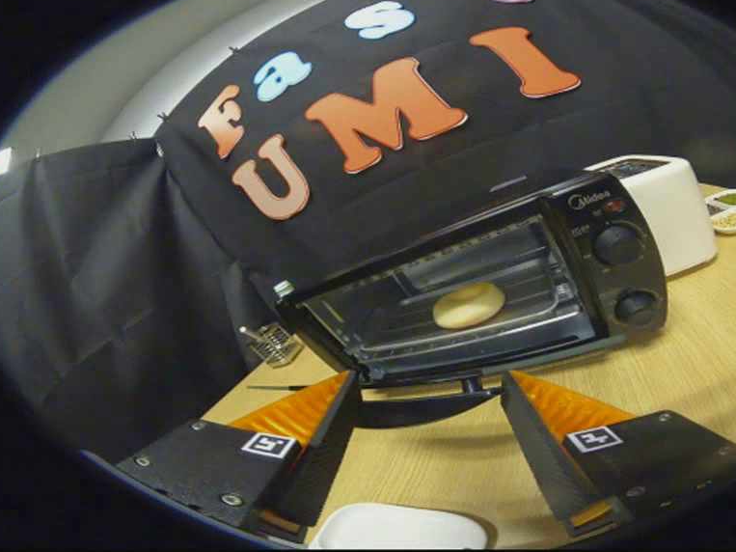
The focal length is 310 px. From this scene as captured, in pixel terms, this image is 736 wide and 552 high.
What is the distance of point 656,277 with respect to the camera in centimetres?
15.3

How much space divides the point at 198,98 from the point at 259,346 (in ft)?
3.394

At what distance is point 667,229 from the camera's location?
207 mm

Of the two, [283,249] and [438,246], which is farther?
[283,249]

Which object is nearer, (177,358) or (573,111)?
(573,111)

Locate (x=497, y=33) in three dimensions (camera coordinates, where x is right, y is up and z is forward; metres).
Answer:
(0.256, 0.645, 0.445)

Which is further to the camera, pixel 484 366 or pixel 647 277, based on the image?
pixel 484 366

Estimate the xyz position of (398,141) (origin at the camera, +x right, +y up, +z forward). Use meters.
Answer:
(0.062, 0.369, 0.678)

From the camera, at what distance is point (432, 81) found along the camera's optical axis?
0.572 meters

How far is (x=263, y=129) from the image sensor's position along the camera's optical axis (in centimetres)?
80.5

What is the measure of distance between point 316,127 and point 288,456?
0.851 meters

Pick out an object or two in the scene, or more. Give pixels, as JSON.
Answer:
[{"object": "black boxy toaster oven", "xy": [477, 293]}]

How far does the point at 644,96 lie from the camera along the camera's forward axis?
369 millimetres

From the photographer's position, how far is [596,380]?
208 millimetres

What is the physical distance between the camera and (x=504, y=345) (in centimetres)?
27.2

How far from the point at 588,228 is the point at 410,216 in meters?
0.620

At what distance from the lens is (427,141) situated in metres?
0.656
